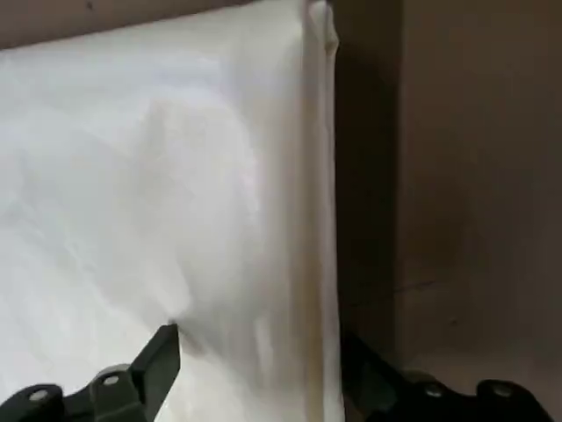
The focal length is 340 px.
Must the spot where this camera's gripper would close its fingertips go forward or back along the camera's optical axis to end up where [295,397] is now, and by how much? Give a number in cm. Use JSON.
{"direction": "back", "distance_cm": 3.3}

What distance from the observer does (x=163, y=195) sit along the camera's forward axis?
0.374 feet

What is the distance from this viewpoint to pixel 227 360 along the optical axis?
0.13 m

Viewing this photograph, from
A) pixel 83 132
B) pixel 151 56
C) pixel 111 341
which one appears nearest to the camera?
pixel 151 56

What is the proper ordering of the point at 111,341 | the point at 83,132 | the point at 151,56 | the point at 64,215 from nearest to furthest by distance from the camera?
1. the point at 151,56
2. the point at 83,132
3. the point at 64,215
4. the point at 111,341

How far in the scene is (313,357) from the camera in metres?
0.12

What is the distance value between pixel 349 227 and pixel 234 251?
0.04 m

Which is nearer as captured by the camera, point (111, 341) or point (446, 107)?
point (446, 107)

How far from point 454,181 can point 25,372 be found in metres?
0.24

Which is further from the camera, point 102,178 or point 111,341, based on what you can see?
point 111,341

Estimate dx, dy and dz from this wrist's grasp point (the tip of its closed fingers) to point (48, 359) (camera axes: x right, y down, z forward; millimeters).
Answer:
(-119, 25, 28)

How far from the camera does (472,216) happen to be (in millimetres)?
106

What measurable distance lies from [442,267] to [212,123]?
0.09m

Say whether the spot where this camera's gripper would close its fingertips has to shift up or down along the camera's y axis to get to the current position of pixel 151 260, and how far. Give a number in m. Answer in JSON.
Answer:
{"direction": "up", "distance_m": 0.036}

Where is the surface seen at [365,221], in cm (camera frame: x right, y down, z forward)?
(2.9, 0.3, 11.6)

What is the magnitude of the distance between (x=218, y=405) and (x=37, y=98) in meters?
0.14

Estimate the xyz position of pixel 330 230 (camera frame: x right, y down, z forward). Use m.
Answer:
(0.015, 0.006, 0.106)

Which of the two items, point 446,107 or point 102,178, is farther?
point 102,178

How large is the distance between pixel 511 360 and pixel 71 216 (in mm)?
174

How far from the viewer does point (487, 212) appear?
0.342ft

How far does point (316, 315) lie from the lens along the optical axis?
110 millimetres

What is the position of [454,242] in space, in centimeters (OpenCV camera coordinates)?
(5.6, 1.0, 11.1)

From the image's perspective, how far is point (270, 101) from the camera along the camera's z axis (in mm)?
86

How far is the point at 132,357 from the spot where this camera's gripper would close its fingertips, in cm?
6.3

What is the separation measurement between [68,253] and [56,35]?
0.09m

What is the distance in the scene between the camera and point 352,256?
12.3cm

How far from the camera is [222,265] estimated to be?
114 millimetres
